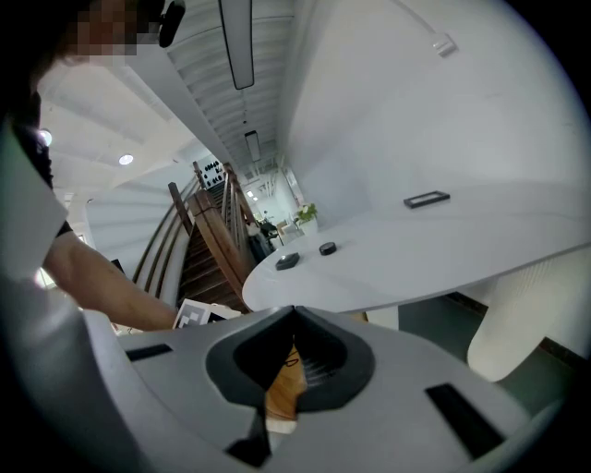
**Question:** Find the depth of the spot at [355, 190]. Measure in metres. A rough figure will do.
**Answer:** Around 1.30 metres.

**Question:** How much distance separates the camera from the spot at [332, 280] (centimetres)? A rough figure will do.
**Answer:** It's about 27 centimetres away.

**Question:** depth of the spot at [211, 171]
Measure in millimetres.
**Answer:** Estimated at 5586 millimetres.

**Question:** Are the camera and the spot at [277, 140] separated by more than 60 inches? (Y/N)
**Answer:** Y

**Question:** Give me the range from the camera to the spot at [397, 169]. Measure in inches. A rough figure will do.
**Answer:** Estimated at 29 inches.

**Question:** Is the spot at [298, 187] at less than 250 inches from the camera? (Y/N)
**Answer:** Y

